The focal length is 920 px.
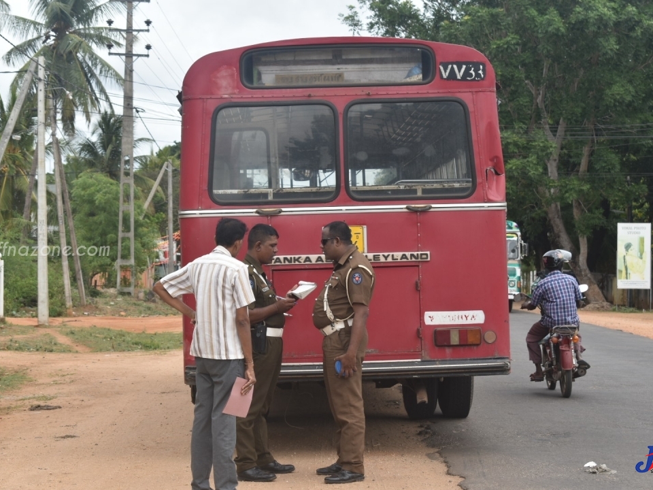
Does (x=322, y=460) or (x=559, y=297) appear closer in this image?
(x=322, y=460)

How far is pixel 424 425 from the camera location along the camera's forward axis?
8926 millimetres

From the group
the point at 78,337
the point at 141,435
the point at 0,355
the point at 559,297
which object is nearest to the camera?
the point at 141,435

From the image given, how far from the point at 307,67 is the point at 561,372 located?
4.99m

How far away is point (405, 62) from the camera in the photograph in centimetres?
749

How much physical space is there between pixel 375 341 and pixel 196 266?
2.04 m

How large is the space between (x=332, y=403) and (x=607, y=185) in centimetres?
3137

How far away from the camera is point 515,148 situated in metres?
33.4

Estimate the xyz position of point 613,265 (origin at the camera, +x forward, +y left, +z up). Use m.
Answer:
(47.54, -14.91, -1.08)

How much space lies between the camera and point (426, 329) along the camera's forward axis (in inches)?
287

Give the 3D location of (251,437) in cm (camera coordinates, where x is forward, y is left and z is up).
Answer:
(653, 53, -137)

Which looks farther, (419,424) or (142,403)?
(142,403)

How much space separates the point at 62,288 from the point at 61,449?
2602cm

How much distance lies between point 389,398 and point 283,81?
197 inches

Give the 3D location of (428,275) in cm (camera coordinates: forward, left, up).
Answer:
(731, -81, -24)

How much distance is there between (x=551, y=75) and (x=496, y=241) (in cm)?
2896

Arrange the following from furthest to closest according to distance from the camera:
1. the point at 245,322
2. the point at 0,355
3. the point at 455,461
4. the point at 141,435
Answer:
the point at 0,355, the point at 141,435, the point at 455,461, the point at 245,322

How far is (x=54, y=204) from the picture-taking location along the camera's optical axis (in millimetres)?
46207

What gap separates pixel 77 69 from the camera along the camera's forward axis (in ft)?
127

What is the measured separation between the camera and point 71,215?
99.3 feet

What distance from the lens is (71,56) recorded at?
130ft

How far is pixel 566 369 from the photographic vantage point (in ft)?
33.5

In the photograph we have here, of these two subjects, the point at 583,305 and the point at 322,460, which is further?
the point at 583,305
